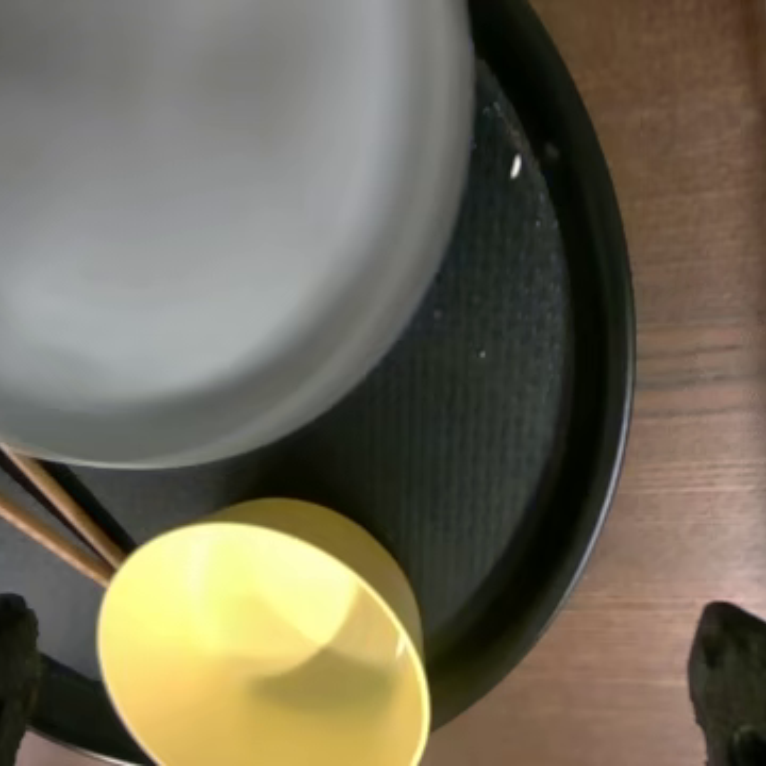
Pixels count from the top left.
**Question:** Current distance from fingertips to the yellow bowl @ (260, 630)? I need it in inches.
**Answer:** 7.6 inches

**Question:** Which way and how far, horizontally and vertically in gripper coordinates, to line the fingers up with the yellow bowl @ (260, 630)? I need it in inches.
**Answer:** 1.6 inches left; 5.2 inches down

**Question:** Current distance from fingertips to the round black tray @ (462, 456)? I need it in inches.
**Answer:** 6.0 inches

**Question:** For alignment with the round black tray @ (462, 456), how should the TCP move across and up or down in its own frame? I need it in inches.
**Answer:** 1.4 inches right; 2.1 inches down

